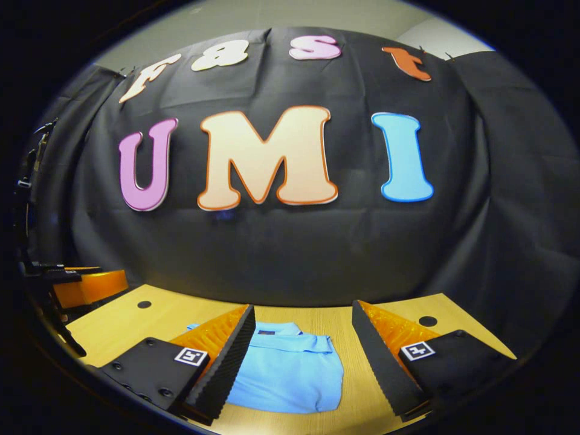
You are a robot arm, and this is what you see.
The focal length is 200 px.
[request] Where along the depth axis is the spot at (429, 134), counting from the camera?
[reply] 43.9 cm.
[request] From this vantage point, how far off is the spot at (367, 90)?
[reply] It's 45.5 cm away.
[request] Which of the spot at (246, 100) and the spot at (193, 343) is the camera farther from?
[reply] My answer is the spot at (246, 100).
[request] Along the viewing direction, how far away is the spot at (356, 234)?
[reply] I'd say 46.3 cm.
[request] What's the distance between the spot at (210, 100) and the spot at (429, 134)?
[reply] approx 68.6 cm
